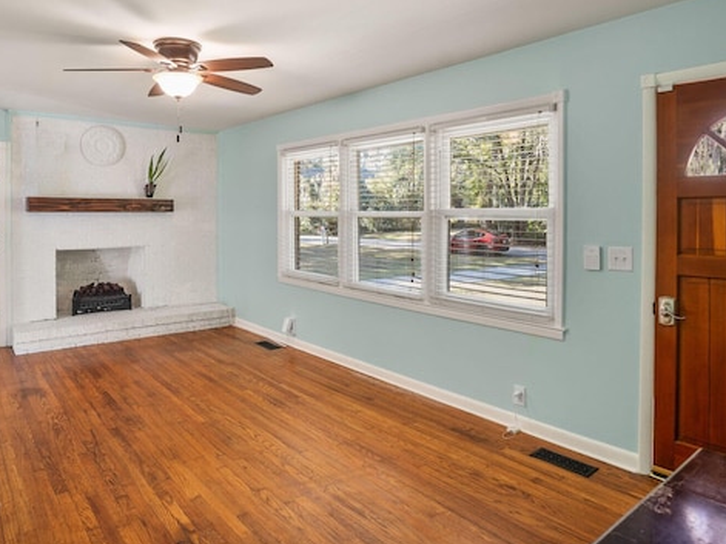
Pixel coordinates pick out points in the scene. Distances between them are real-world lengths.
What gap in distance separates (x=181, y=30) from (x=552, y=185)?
94.8 inches

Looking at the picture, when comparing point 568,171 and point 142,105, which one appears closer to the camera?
point 568,171

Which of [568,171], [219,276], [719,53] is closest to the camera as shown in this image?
[719,53]

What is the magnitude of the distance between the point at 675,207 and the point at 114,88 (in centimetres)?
431

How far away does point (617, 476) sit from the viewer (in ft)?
9.53

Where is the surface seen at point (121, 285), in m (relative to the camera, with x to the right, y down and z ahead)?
(-3.05, 0.17, 6.68)

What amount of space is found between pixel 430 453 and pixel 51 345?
4323 mm

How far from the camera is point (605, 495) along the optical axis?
2705mm

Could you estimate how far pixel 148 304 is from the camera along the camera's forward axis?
6587mm

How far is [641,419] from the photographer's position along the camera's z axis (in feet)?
9.64

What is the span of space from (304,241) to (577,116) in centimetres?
311

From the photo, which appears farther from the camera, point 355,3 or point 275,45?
point 275,45

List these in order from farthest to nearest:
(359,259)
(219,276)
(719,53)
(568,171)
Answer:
(219,276)
(359,259)
(568,171)
(719,53)

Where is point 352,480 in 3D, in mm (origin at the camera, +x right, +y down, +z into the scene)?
(-59, 1104, 2853)

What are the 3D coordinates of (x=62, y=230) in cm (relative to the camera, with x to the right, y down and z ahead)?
(-336, -47, 591)

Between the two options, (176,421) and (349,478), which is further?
(176,421)

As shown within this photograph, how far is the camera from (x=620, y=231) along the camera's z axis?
2998 mm

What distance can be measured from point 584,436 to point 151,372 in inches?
141

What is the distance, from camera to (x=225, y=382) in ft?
14.7

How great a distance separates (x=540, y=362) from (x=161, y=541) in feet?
7.74

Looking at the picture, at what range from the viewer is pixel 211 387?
436 cm

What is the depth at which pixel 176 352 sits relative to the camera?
5.46 m

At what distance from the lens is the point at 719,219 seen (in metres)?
2.64
